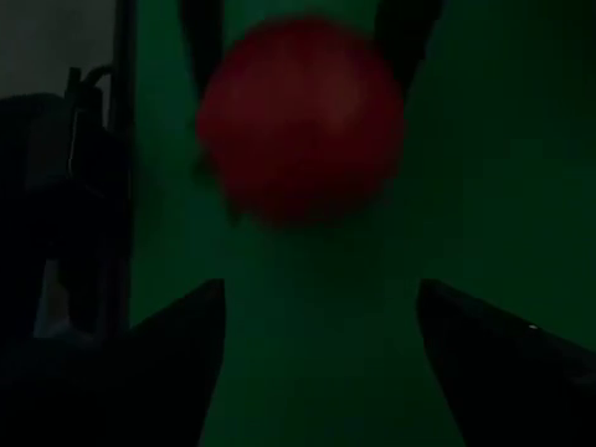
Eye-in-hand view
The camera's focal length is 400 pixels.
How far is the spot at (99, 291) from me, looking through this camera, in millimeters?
205 millimeters.
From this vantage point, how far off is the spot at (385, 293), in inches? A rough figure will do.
Roughly 7 inches.
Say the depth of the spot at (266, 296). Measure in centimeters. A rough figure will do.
I'd say 18 centimeters.
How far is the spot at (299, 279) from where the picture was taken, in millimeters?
It's 185 millimeters away.
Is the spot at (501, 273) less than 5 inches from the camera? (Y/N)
N.
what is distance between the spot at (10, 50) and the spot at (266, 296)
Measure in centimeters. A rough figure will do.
It's about 188 centimeters.
